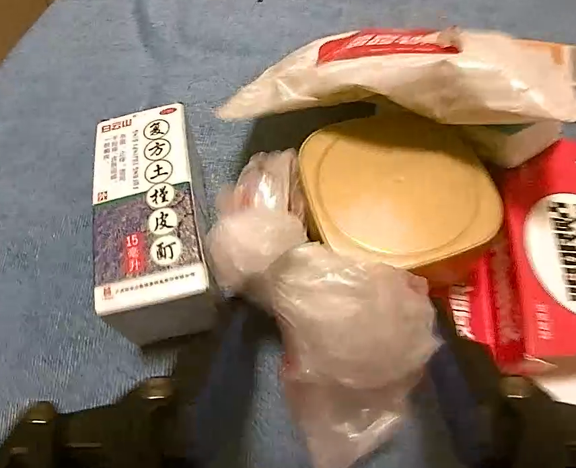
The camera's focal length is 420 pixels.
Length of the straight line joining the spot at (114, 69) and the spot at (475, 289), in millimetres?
221 mm
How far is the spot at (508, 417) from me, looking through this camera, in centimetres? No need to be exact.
7 cm
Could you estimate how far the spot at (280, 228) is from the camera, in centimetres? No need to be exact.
11 cm
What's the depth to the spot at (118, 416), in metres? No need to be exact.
0.07 m
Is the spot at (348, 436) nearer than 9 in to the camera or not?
Yes
